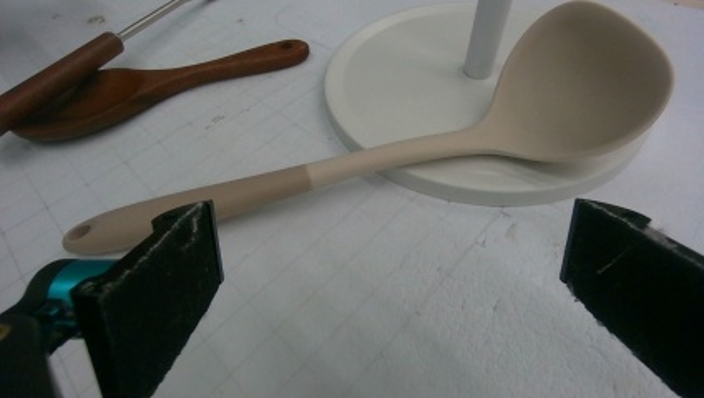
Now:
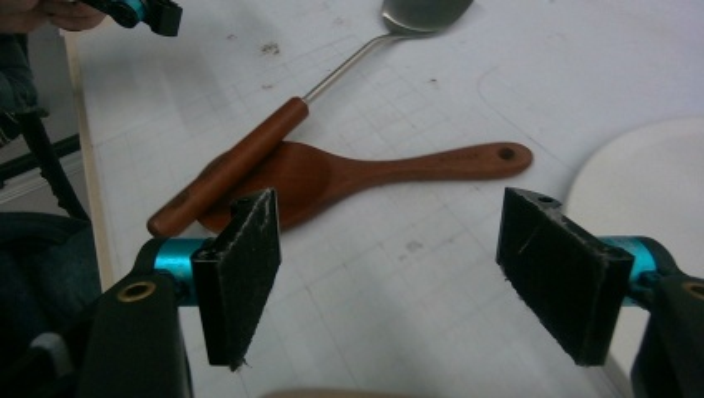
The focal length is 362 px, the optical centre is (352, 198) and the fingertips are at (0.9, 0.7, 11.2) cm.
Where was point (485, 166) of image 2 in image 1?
[269, 56]
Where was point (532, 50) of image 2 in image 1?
out of view
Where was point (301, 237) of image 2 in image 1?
[121, 132]
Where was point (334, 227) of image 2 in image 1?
[151, 121]
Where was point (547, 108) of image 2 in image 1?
[326, 23]
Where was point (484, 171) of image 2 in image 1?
[270, 60]
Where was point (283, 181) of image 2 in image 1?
[103, 99]
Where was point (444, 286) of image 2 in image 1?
[240, 136]
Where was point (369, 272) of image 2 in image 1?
[179, 141]
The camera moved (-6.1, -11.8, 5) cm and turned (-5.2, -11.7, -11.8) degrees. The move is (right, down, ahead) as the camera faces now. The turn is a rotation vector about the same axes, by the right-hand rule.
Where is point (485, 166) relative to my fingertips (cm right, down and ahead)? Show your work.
Same point in image 1: (269, 56)
Lens distortion: small
With the camera's turn undone = (269, 56) rotated by (5.2, 11.7, 11.8) degrees = (377, 13)
Shift in y = 13 - 166 = -153 px
Pixels from centre = 13 - 198 = -185 px
Depth = (focal length · move down - pixels from centre · move ahead) / shift = (362 · (-11.8) - (-185) · 5) / (-153) = (-4271.6 - (-925)) / (-153) = -3346.6 / (-153) = 21.9 cm
Right of the camera = (x - centre x) · depth / focal length = (485 - 352) · 21.9 / 362 = 8.0 cm
Down from the camera = (y - centre y) · depth / focal length = (166 - 198) · 21.9 / 362 = -1.9 cm
Offset = (right, down, depth) - fingertips = (8.0, -1.9, 21.9) - (0.9, 0.7, 11.2) = (7.1, -2.6, 10.7) cm
Between the fingers? no
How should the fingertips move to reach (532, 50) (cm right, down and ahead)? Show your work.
Same point in image 1: out of view, so can't triangulate
Depth by eye ≈ 29.3 cm
Right of the camera ≈ 14.7 cm
Down from the camera ≈ -12.1 cm
Offset = (right, down, depth) - fingertips = (14.7, -12.1, 29.3) - (0.9, 0.7, 11.2) = (13.8, -12.8, 18.1) cm
Between the fingers? no
